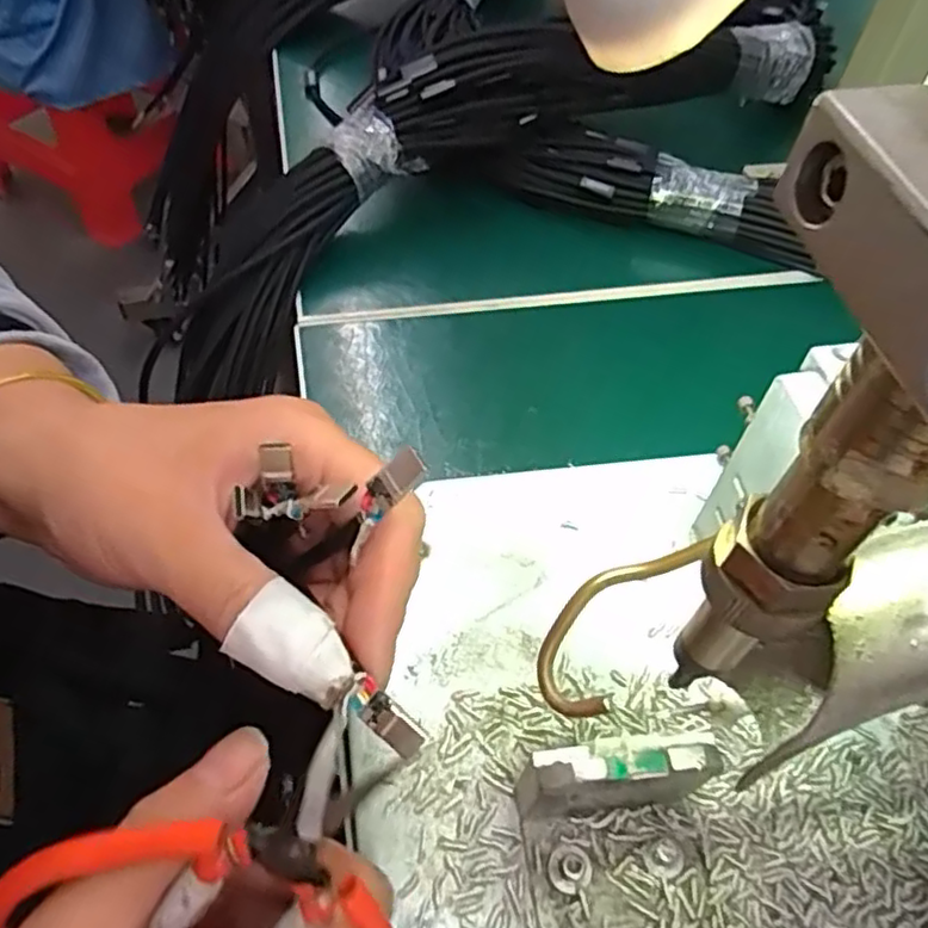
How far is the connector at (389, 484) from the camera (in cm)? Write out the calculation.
Edges: (419, 456), (362, 516)
Physical size ≈ 1.8 cm
Apparent size = √((419 − 362)² + (516 − 456)²) = 83 px
Focal length ≈ 750 px
Depth = focal length × physical size ÷ apparent size = 750 × 1.8 ÷ 83 = 16.3 cm
